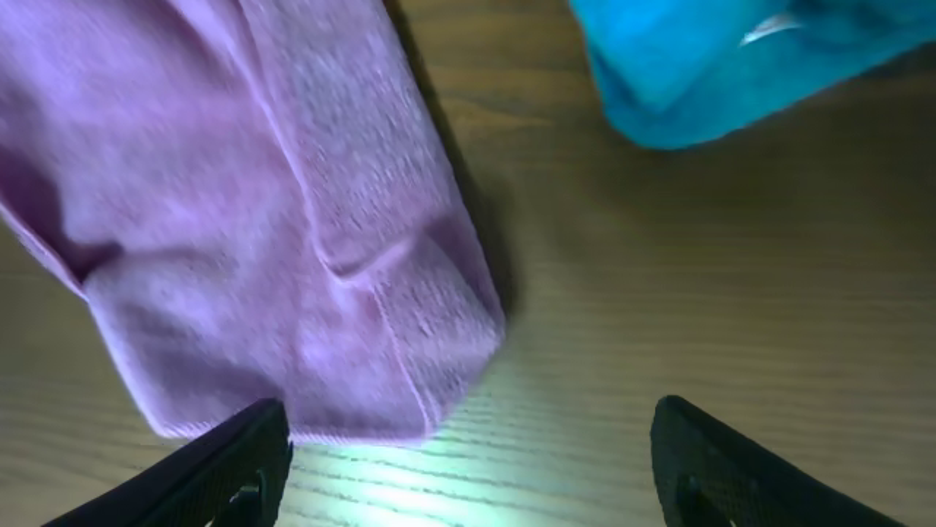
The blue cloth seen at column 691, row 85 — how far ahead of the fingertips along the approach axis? Looks like 0.106 m.
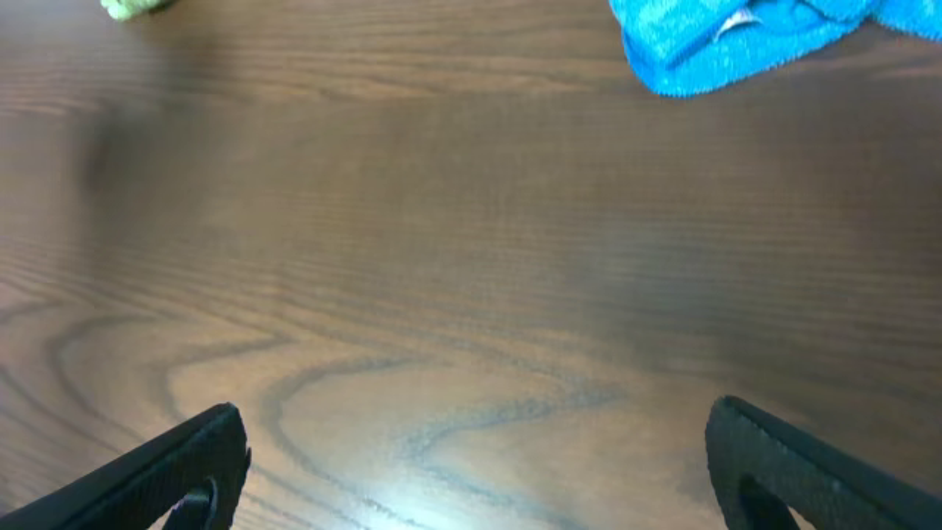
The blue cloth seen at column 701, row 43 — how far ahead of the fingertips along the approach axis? Looks like 0.214 m.
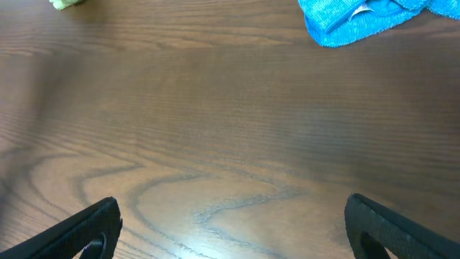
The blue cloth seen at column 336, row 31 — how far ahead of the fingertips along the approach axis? Looks like 0.214 m.
